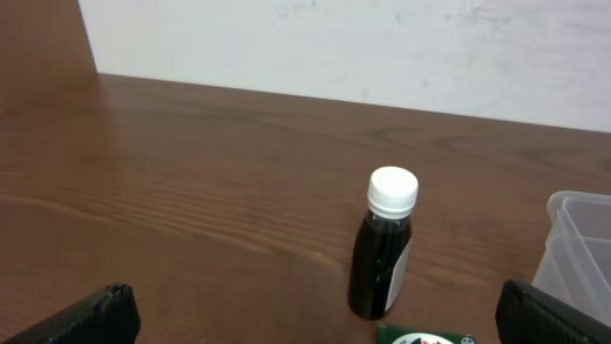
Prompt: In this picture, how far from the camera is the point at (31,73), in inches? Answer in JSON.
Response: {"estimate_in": 23.1}

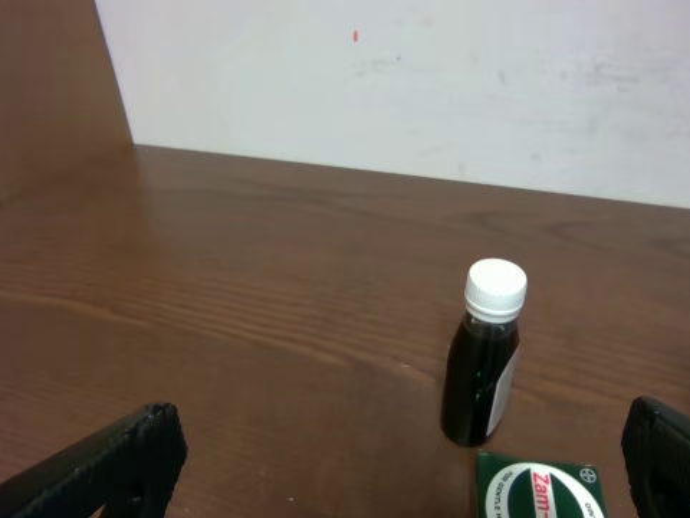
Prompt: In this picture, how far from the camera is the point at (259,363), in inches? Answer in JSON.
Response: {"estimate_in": 13.4}

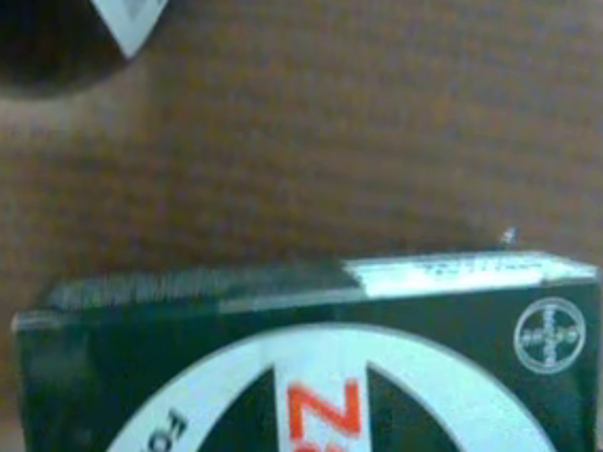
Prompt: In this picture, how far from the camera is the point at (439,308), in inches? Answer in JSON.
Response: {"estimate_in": 2.9}

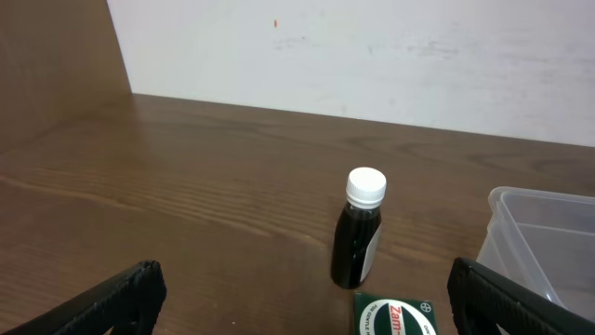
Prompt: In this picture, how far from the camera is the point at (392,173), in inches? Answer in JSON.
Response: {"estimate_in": 17.4}

